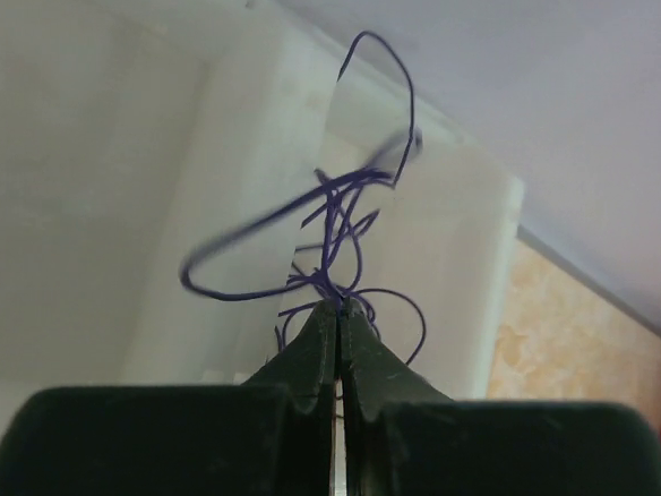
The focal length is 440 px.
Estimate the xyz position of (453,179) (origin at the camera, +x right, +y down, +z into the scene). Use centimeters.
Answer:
(6.1, -3.4, 21.9)

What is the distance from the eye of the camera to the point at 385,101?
209 mm

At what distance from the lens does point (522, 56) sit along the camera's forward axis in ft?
0.595

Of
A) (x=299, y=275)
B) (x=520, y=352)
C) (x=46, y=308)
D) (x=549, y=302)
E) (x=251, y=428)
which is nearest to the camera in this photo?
(x=251, y=428)

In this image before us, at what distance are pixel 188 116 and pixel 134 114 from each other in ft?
0.069

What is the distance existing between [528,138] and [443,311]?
10.9 cm

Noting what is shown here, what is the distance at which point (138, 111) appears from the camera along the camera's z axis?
0.178 metres

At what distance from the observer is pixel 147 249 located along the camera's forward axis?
181 mm

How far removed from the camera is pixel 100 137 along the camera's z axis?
171 mm

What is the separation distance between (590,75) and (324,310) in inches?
5.86

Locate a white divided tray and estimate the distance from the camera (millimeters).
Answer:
(118, 208), 175 millimeters

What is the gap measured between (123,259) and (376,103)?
0.131 metres

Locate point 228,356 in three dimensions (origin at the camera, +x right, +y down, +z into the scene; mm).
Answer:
(-30, 31, 128)

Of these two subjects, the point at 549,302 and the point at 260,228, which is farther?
the point at 549,302

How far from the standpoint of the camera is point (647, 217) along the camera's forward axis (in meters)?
0.279

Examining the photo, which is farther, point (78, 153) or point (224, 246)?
point (78, 153)

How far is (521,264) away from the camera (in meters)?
0.339

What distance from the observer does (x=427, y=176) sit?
0.228 m
